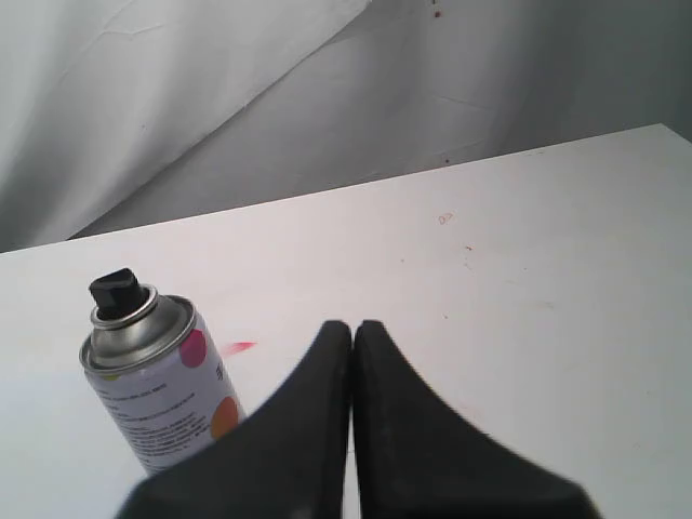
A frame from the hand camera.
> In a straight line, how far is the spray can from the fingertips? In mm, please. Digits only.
164
